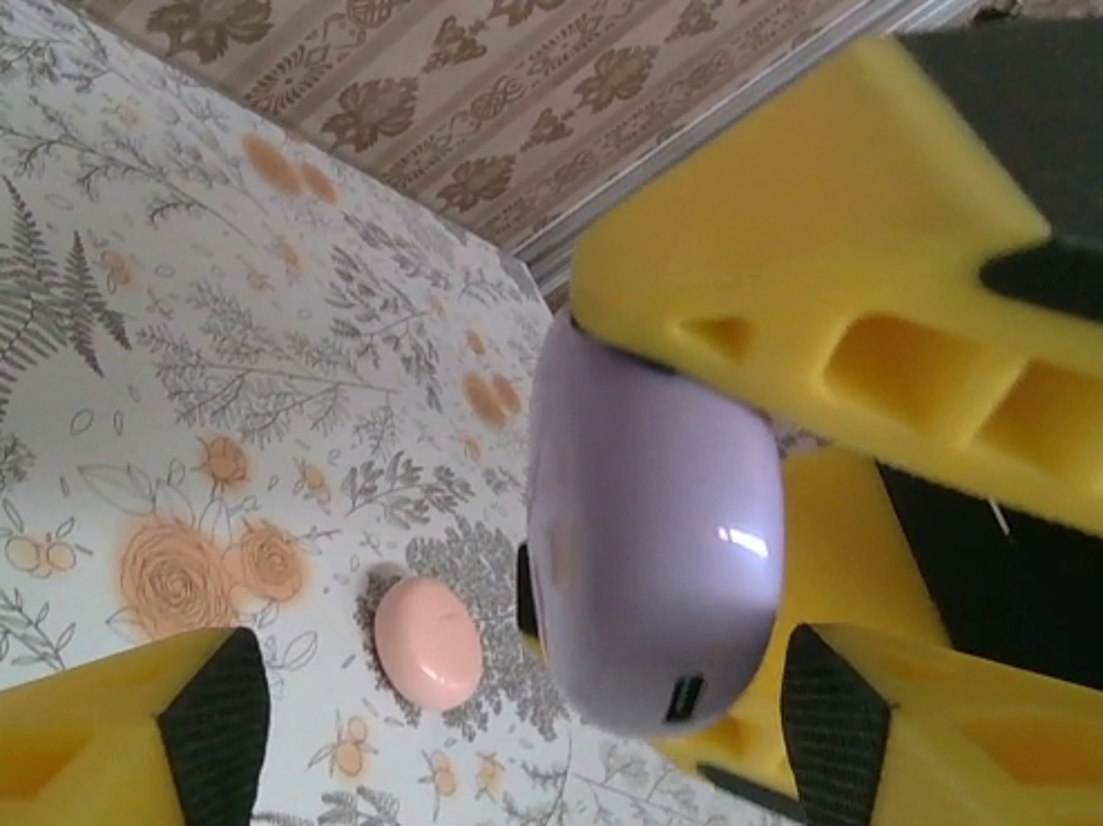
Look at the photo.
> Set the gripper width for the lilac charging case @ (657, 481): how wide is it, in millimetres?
26 mm
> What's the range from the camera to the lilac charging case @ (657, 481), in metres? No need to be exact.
0.08 m
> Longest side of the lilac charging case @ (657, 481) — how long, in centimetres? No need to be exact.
4 cm
